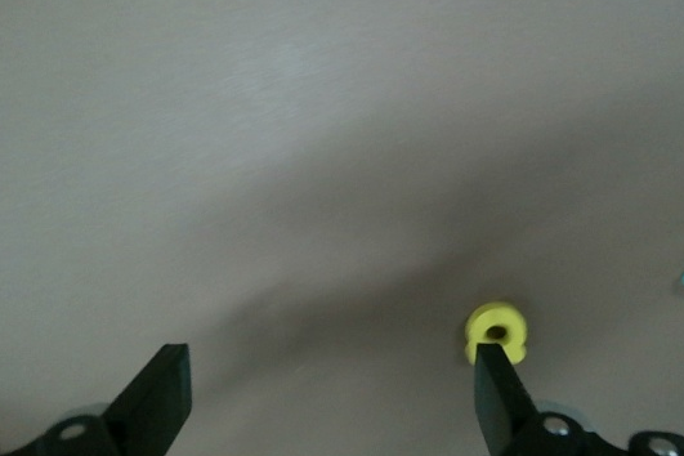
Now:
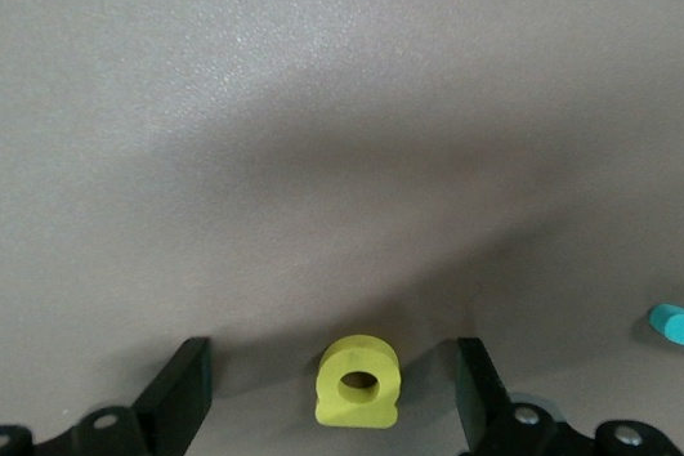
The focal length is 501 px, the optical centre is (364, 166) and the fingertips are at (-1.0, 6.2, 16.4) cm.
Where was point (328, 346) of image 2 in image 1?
[474, 311]
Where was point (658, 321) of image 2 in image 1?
out of view
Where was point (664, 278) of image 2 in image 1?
out of view
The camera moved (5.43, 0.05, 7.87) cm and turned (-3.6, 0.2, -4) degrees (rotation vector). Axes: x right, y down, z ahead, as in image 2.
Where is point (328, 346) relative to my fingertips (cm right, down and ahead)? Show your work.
Match in image 1: (474, 311)
Lens distortion: small
Without the rotation = (474, 311) rotated by (3.6, -0.2, 4) degrees = (461, 284)
Parallax in x = 461 - 328 = 133 px
Pixels from centre = 461 - 364 = 97 px
Depth = (focal length * move right - pixels from centre * move ahead) / parallax = (501 * 5.43 - 97 * 7.87) / 133 = (2720.43 - 763.39) / 133 = 1957.04 / 133 = 14.7 cm
Right of the camera = (x - centre x) * depth / focal length = (328 - 364) * 14.7 / 501 = -1.1 cm
Down from the camera = (y - centre y) * depth / focal length = (346 - 166) * 14.7 / 501 = 5.3 cm
From the fingertips = (right, down, depth) - fingertips = (-1.1, 5.3, 14.7) - (-1.0, 6.2, 16.4) = (-0.1, -0.9, -1.7) cm
Would closing now pinch that exact spot? maybe
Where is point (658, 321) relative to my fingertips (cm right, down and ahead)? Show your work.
Match in image 1: out of view, so can't triangulate
Depth by eye: about 14.5 cm
Right of the camera = (x - centre x) * depth / focal length = (658 - 364) * 14.5 / 501 = 8.5 cm
Down from the camera = (y - centre y) * depth / focal length = (321 - 166) * 14.5 / 501 = 4.5 cm
From the fingertips = (right, down, depth) - fingertips = (8.5, 4.5, 14.5) - (-1.0, 6.2, 16.4) = (9.5, -1.7, -1.9) cm
Would closing now pinch that exact spot? no
